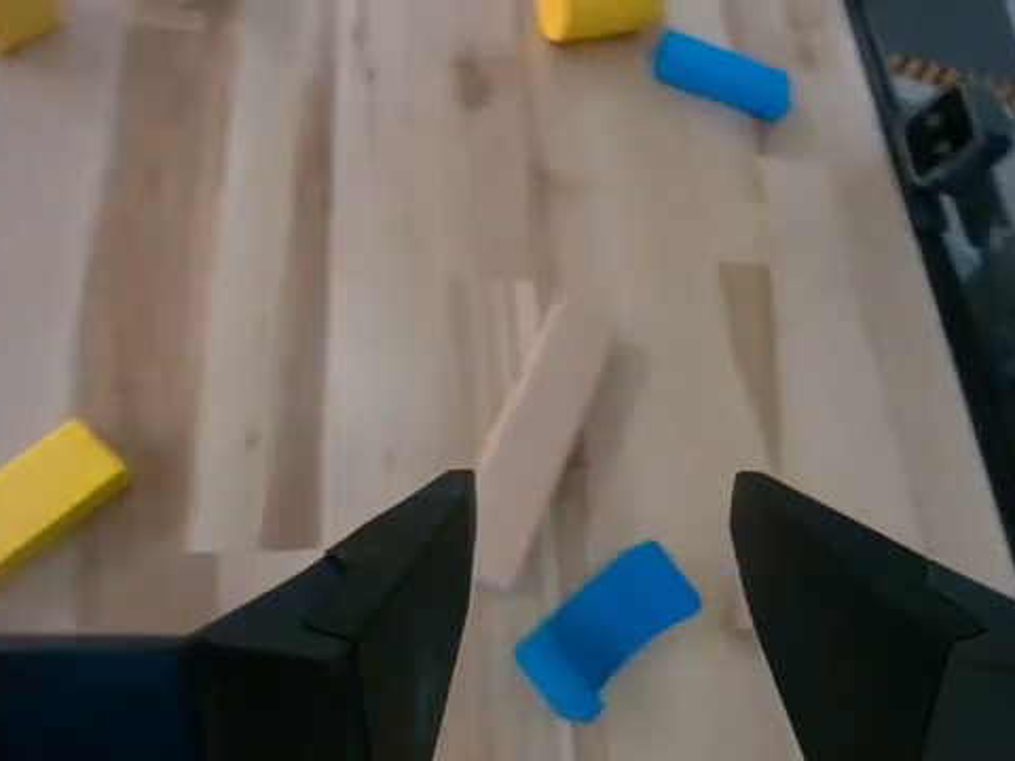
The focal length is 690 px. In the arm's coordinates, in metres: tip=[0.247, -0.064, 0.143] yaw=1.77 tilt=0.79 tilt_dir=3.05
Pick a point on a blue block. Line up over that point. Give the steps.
Blue block: pixel (637, 599)
Going straight down, the gripper lands at: (467, 602)
Gap right in the picture ≈ 0.058 m
Gap up in the picture ≈ 0.001 m
Picture right, in the arm's axes = (cos(yaw), sin(yaw)) = (cos(1.77), sin(1.77)) = (-0.198, 0.980)
Picture up, in the arm's axes = (-sin(yaw), cos(yaw)) = (-0.980, -0.198)
Move = gap right × picture right + gap up × picture up = 0.058 × (-0.198, 0.980) + 0.001 × (-0.980, -0.198) = (-0.012, 0.057) m
New position = tip + move = (0.247, -0.064) + (-0.012, 0.057) = (0.235, -0.007) m
Distance to move = √((-0.012)² + 0.057²) = 0.058 m
Already lined up (within 0.02 m)? 0.058 ≥ 0.02, so no
